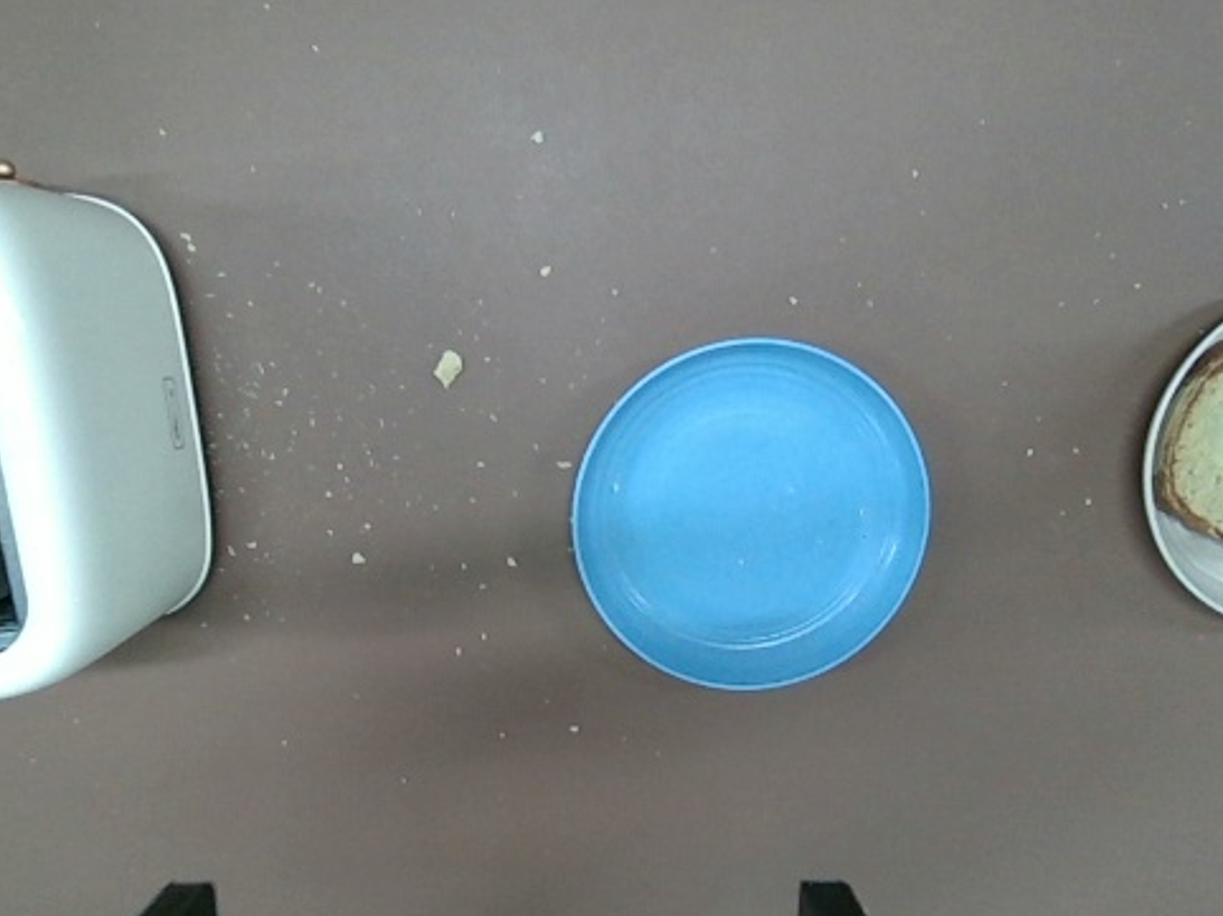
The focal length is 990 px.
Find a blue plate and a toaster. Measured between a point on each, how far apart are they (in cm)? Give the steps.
Blue plate: pixel (749, 508), depth ≈ 56.2 cm
Toaster: pixel (3, 310), depth ≈ 38.7 cm
Gap across the image ≈ 33.5 cm
Depth gap = 56.2 − 38.7 = 17.5 cm
Distance = √(gap across the image² + depth gap²) = √(33.5² + 17.5²) = 37.8 cm
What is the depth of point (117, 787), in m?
0.601
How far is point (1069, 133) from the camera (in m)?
0.525
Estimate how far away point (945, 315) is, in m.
0.545
